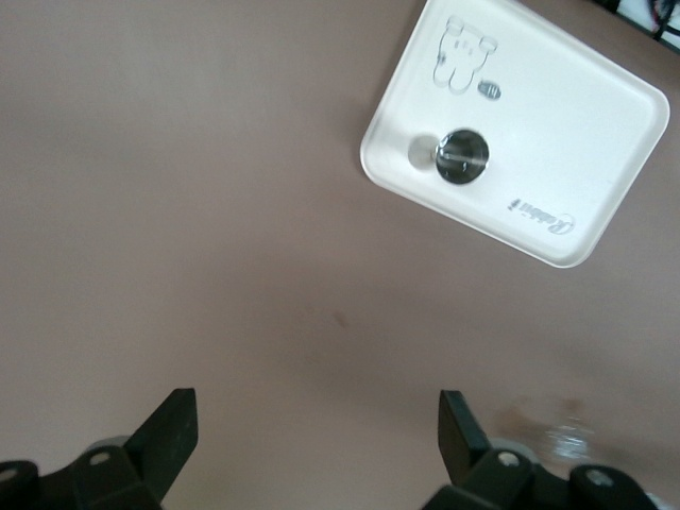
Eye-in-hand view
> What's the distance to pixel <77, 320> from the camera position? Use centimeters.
about 47.7 centimeters
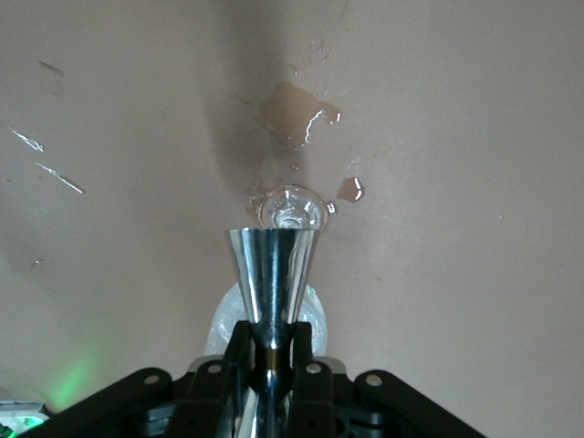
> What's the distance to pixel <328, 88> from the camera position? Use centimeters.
about 27.9 centimeters
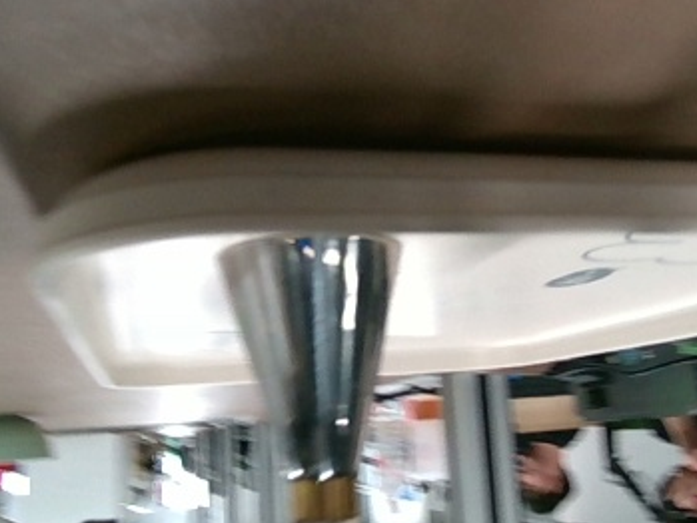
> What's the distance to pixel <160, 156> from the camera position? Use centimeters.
about 11.2 centimeters
